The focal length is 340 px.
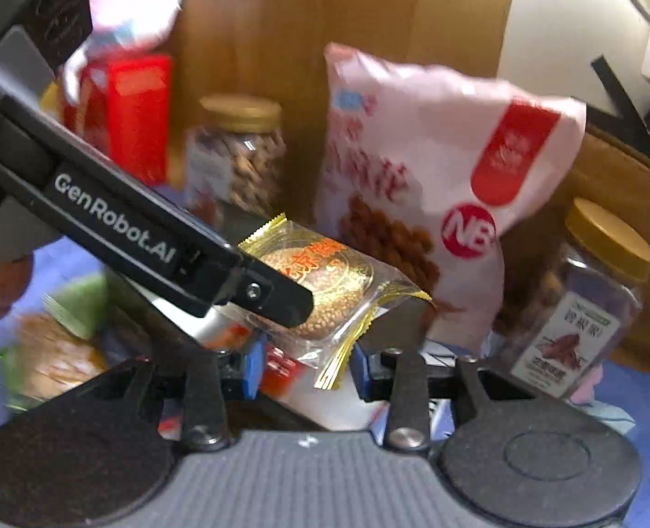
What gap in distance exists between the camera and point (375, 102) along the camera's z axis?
0.862 ft

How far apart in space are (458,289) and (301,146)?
233mm

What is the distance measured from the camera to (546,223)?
253mm

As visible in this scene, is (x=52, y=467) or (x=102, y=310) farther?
(x=102, y=310)

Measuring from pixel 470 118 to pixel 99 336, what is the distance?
32.7 cm

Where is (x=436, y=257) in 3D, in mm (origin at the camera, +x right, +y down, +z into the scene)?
(91, -5, 269)

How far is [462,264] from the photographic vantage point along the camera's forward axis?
26.1 cm

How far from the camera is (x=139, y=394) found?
0.07m

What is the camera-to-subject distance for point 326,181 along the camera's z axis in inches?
12.92

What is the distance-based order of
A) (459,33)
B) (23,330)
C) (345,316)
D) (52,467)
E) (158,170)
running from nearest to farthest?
(52,467) < (345,316) < (23,330) < (459,33) < (158,170)

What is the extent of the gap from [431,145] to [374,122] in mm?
51

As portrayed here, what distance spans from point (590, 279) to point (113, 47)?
21.31 inches

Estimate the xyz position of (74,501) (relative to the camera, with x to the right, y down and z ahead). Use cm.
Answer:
(-3.7, 3.6, 3.1)

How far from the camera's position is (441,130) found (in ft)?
0.80

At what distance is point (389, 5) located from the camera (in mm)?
257

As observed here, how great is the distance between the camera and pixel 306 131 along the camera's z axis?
1.204 ft

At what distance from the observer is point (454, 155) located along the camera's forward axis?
24.7 centimetres

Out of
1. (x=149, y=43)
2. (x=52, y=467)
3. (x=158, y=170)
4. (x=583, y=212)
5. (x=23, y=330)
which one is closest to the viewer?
(x=52, y=467)

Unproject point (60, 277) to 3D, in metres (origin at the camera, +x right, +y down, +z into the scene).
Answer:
(-0.259, 0.015, 0.264)

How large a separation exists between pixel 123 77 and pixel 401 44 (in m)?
0.32

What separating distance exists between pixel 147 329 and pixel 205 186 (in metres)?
0.19

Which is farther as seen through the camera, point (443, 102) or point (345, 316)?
point (443, 102)

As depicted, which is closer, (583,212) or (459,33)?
(583,212)
